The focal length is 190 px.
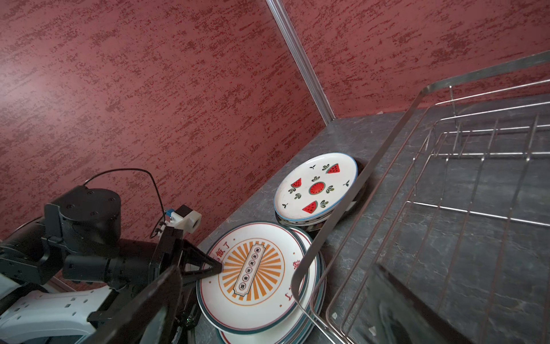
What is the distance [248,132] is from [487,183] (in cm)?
60.9

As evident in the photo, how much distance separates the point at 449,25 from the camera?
15.38 inches

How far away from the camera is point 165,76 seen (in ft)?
1.922

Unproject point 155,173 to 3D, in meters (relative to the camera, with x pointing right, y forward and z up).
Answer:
(-0.365, 0.606, -0.017)

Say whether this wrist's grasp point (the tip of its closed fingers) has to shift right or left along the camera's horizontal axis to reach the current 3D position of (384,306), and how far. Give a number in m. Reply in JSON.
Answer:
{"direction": "right", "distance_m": 0.048}

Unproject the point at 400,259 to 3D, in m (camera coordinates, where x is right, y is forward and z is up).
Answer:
(0.176, 0.263, -0.118)

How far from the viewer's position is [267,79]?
723 mm

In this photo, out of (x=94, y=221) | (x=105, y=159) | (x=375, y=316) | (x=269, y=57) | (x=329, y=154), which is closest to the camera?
(x=375, y=316)

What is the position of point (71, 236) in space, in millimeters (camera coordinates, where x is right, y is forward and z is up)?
(-239, 230, -78)

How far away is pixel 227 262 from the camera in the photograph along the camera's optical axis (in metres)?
0.344

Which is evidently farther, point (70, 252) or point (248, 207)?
point (248, 207)

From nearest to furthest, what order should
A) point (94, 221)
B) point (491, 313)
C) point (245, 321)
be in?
point (491, 313)
point (94, 221)
point (245, 321)

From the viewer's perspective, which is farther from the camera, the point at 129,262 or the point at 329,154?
the point at 329,154

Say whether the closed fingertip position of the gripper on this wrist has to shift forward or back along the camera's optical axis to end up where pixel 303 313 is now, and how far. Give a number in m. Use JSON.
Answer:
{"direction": "forward", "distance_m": 0.153}

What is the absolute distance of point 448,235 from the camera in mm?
252

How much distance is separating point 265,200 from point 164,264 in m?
0.353

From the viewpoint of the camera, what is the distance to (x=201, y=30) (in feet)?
2.007

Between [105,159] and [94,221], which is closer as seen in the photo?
[94,221]

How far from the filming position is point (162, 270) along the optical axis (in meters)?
0.281

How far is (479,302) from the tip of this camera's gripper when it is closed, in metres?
0.244

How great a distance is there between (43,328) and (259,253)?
356 millimetres

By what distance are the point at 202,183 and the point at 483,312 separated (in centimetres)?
66.2

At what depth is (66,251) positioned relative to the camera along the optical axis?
0.810 feet

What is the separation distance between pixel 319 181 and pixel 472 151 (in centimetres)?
26.8

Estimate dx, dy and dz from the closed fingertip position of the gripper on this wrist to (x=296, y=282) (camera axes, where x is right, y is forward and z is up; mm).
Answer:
(27, 105, -61)

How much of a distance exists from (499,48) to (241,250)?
0.596 m

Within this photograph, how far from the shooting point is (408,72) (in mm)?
506
